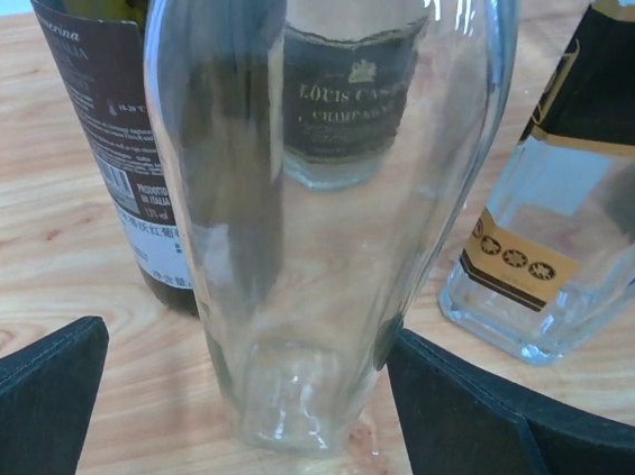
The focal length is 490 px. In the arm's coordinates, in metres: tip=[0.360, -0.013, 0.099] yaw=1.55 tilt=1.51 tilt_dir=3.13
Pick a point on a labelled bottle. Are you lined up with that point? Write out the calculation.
Labelled bottle: pixel (599, 216)
Spot straight below the gripper: (246, 334)
Offset right in the image ≈ 0.113 m
Offset up in the image ≈ 0.035 m
Image right, in the arm's axes = (cos(yaw), sin(yaw)) = (cos(1.55), sin(1.55)) = (0.021, 1.000)
Image up, in the arm's axes = (-sin(yaw), cos(yaw)) = (-1.000, 0.021)
Move = offset right * image right + offset up * image up = 0.113 * (0.021, 1.000) + 0.035 * (-1.000, 0.021) = (-0.033, 0.114) m
Goal = tip + move = (0.360, -0.013) + (-0.033, 0.114) = (0.327, 0.101) m
Length of the move = sqrt((-0.033)^2 + 0.114^2) = 0.119 m
Lined up (within 0.02 m)? 0.119 >= 0.02, so no
